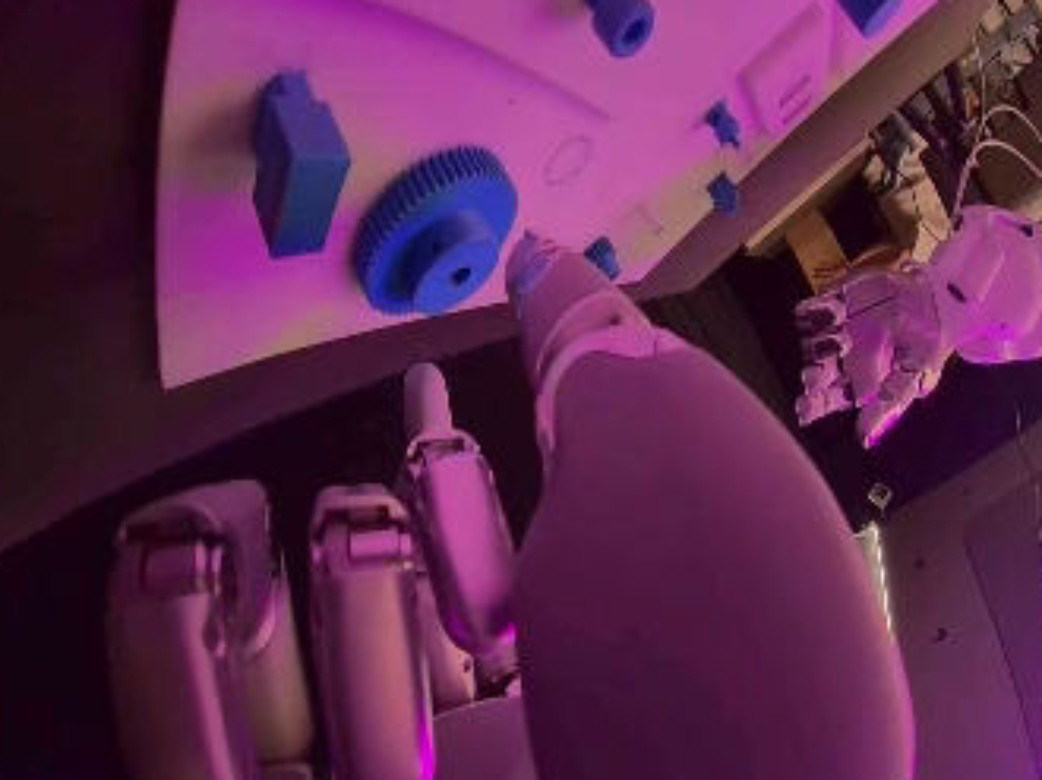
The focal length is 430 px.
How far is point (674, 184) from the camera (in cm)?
25.3
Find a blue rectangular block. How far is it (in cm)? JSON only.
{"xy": [295, 159], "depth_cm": 6.1}
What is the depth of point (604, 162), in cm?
18.2
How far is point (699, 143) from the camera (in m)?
0.220
